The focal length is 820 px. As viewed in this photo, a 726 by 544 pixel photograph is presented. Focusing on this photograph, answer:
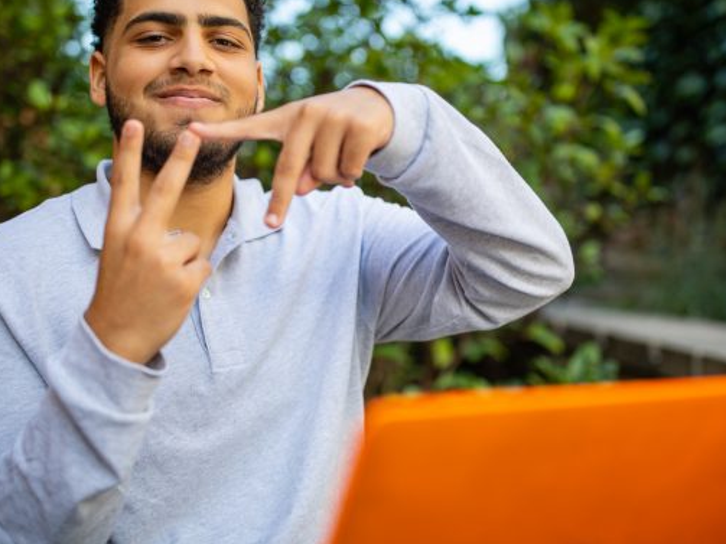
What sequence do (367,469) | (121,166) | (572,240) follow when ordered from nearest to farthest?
1. (367,469)
2. (121,166)
3. (572,240)

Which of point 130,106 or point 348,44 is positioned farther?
point 348,44

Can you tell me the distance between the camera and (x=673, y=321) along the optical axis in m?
4.29

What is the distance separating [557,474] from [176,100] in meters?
1.05

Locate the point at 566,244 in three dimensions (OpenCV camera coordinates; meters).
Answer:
(0.33, -0.04, 1.34)

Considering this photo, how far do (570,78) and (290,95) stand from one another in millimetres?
1031

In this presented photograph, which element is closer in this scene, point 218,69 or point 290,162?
point 290,162

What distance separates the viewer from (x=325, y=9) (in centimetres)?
250

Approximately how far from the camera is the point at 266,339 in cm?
137

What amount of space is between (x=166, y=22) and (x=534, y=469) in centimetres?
115

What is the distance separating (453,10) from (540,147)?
2.16ft

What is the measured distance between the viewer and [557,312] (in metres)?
4.64

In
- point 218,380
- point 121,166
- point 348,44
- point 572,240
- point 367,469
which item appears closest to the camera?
point 367,469

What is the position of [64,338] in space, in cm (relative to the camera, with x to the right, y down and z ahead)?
(-44, 10, 122)

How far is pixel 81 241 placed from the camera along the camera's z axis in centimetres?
131

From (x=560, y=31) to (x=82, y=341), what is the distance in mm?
2360

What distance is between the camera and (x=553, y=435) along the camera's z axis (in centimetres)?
54

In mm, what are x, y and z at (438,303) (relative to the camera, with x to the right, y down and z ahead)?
(131, 55, 1432)

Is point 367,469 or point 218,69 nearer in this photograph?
point 367,469

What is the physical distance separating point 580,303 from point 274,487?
4.14 m

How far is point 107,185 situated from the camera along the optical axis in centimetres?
141

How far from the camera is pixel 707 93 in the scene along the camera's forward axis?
6.07 m

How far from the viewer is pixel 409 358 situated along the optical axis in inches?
117
